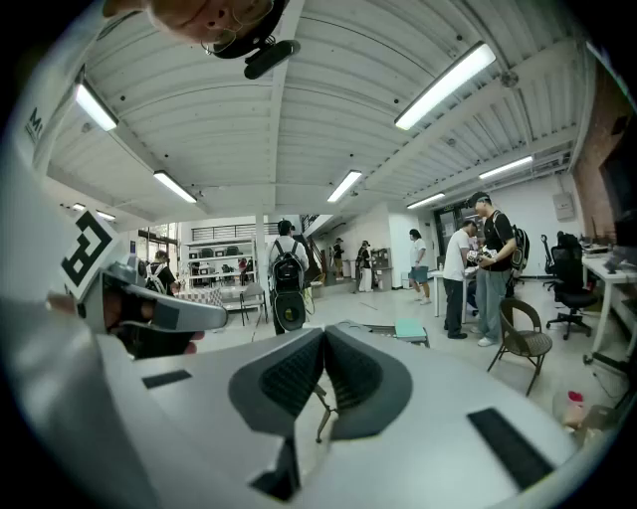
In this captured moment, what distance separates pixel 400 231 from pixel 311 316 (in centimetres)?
370.2

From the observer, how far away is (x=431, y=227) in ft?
16.078

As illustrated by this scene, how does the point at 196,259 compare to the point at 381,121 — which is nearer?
the point at 381,121

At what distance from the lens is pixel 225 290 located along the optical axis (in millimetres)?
3223

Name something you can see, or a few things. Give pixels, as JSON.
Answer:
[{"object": "folding chair", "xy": [523, 342]}]

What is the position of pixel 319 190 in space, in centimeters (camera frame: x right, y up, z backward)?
(-8.7, 160.8, -370.7)

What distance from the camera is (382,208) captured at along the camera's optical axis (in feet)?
15.052

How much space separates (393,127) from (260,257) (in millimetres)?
3896

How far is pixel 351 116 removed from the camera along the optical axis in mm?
1541

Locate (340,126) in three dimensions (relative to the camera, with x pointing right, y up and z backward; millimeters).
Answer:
(242, 1745, -1713)

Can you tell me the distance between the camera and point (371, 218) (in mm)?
5104

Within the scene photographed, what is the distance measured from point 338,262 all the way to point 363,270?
122.4 centimetres

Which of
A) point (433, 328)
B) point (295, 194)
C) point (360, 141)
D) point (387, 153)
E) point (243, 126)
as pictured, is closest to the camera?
point (243, 126)

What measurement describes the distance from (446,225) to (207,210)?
7.614m

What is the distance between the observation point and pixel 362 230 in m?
5.563

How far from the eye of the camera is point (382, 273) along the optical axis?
4302 mm

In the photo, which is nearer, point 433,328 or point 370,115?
point 370,115

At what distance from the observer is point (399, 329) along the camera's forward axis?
82.6 cm
